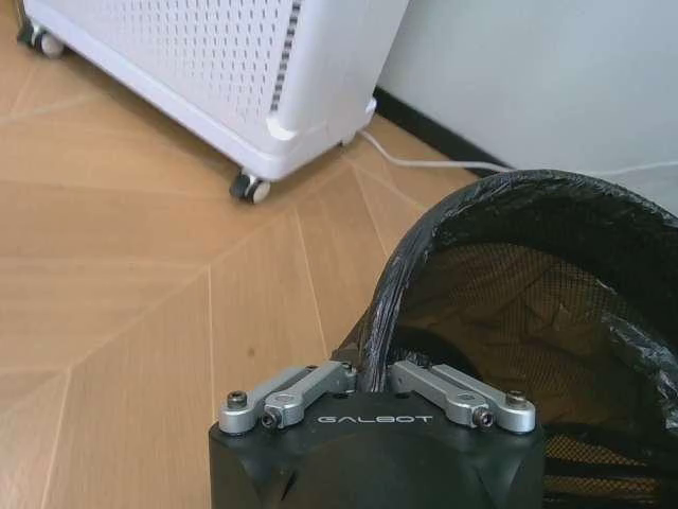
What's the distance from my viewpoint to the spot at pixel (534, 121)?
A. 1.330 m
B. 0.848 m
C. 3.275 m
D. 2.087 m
B

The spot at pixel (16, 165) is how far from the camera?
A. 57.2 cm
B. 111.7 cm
A

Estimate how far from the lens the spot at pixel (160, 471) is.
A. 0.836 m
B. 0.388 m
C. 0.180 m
B

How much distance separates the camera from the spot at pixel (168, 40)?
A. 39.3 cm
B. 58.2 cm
B

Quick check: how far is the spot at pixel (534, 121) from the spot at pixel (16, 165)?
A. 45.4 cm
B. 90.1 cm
B

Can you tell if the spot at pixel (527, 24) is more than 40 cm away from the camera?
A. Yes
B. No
A

